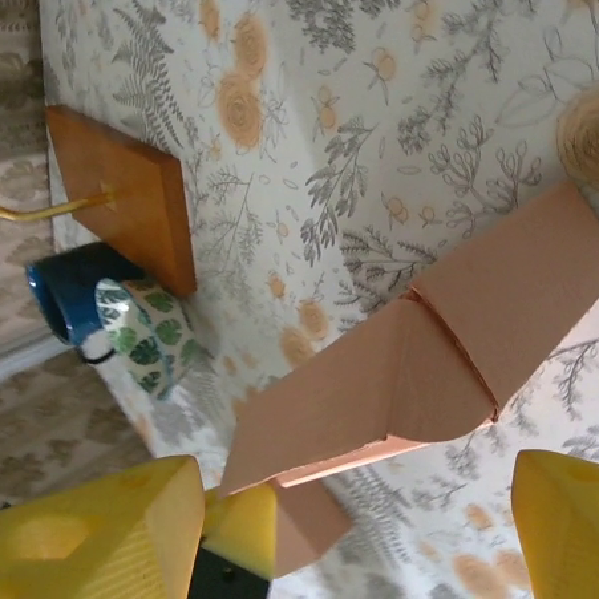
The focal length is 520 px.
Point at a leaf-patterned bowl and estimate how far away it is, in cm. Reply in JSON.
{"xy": [130, 327], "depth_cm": 50.9}
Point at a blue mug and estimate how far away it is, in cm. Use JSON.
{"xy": [63, 278], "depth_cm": 47.9}
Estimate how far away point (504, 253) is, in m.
0.16
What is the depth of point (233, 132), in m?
0.33
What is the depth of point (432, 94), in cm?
22.6
